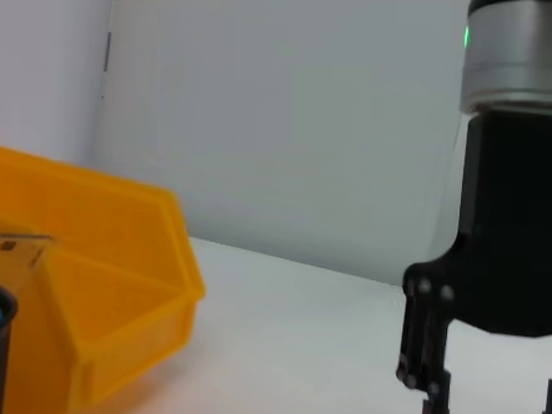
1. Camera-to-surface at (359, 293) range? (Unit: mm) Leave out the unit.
755
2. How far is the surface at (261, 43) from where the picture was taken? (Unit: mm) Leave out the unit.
822
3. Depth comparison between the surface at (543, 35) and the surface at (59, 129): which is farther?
surface at (59, 129)
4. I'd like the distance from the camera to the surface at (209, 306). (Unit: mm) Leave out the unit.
648
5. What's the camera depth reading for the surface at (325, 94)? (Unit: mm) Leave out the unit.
815
